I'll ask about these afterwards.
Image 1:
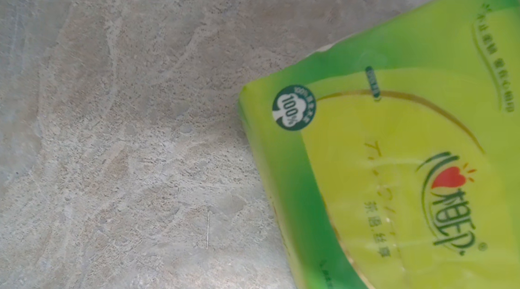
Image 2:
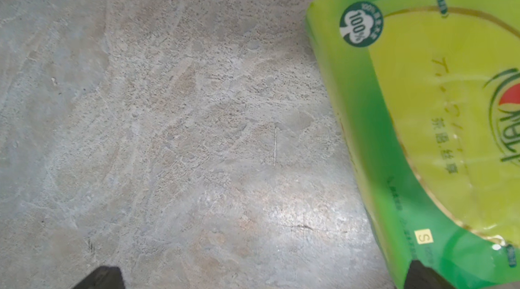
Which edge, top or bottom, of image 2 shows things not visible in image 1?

Bottom

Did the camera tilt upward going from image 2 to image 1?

Yes

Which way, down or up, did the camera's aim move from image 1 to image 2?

Down

